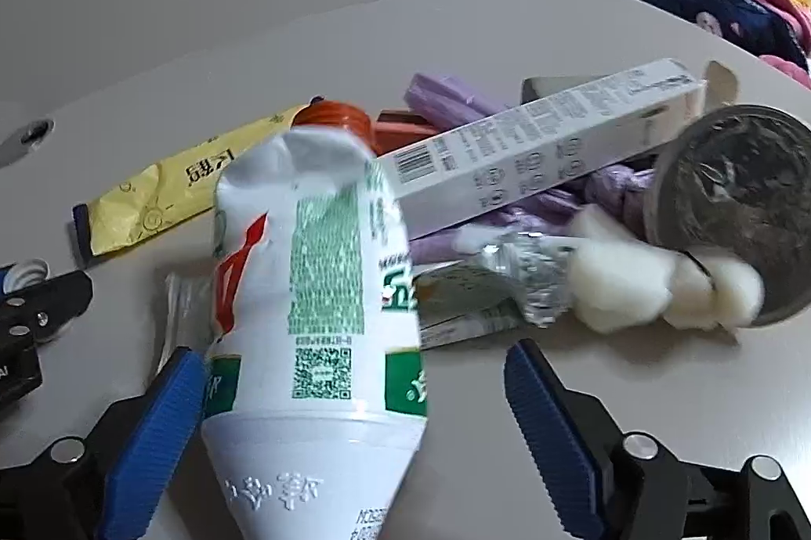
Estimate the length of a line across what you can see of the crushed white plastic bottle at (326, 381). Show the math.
True span ≈ 5.2 cm
Edge pixels: (210, 374), (424, 388)
Apparent span = √((424 − 210)² + (388 − 374)²) = 214 px
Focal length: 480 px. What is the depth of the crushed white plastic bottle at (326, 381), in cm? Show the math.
Distance = focal length × true span / apparent span = 480 × 5.2 / 214 = 11.7 cm
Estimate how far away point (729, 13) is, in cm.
40.4
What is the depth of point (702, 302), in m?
0.126
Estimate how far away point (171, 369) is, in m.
0.100
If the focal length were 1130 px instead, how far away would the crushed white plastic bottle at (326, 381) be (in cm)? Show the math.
Distance = focal length × true span / apparent span = 1130 × 5.2 / 214 = 27.5 cm
